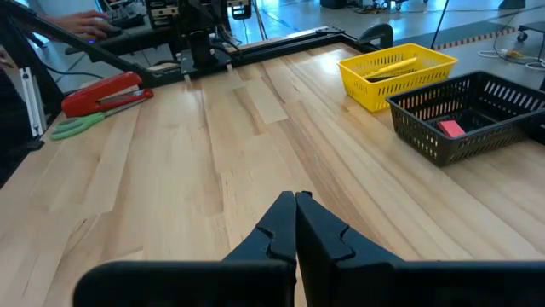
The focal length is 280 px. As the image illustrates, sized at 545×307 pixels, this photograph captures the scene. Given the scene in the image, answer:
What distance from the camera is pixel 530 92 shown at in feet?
1.094

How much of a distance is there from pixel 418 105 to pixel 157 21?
0.435 m

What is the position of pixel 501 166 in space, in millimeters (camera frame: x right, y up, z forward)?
(265, -12, 313)

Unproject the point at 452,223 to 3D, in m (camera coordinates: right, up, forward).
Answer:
(0.178, -0.065, 0.267)

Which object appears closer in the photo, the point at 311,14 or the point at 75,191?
the point at 75,191

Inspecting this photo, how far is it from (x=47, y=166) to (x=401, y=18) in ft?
14.195

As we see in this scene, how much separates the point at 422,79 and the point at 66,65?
88.4cm

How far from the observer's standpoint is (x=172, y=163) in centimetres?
41.6

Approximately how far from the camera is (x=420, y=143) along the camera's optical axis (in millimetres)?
340

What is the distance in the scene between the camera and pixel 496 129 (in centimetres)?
29.6

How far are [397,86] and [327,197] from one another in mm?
218

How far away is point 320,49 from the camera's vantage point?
721mm

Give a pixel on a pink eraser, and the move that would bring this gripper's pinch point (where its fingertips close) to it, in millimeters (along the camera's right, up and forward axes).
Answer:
[450, 128], offset (232, 55, 260)

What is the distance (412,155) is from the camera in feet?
1.151

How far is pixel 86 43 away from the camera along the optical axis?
59.4 centimetres

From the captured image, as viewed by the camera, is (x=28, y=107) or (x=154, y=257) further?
(x=28, y=107)

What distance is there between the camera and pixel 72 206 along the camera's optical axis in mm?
369

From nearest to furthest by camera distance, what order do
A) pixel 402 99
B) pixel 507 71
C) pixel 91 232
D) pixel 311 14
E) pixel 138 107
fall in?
1. pixel 91 232
2. pixel 402 99
3. pixel 138 107
4. pixel 507 71
5. pixel 311 14
